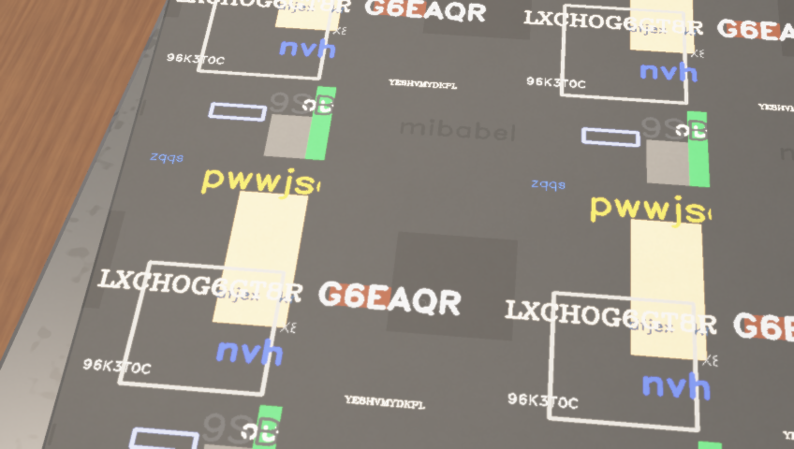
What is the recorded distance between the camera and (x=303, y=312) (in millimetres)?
272

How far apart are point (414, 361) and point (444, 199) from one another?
39mm

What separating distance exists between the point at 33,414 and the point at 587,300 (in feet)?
0.46

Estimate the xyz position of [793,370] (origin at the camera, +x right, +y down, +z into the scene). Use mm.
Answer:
(75, 28, 263)

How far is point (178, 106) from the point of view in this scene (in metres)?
0.30

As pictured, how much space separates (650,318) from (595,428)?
0.089 feet

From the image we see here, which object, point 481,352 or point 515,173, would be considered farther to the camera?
point 515,173

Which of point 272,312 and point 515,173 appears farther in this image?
point 515,173

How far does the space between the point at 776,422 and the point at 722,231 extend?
1.73 inches

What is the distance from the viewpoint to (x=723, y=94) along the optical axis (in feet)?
1.00

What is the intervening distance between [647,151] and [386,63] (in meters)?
0.06

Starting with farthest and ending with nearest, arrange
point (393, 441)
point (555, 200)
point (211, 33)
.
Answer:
point (211, 33) → point (555, 200) → point (393, 441)

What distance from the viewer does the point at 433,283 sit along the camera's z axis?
0.905ft

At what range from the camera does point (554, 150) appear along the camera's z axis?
29.6 centimetres

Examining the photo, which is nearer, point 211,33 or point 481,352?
point 481,352

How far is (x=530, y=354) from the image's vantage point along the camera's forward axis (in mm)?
266

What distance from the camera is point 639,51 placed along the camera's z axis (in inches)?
12.34

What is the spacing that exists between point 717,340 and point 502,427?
46 mm

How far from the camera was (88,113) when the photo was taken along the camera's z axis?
4.755 feet

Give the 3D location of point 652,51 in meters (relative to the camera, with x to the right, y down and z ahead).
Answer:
(0.057, -0.039, 0.313)

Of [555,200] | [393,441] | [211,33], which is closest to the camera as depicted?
[393,441]

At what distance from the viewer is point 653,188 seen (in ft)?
0.95

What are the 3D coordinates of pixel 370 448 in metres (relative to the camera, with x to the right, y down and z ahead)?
(-0.005, 0.041, 0.254)
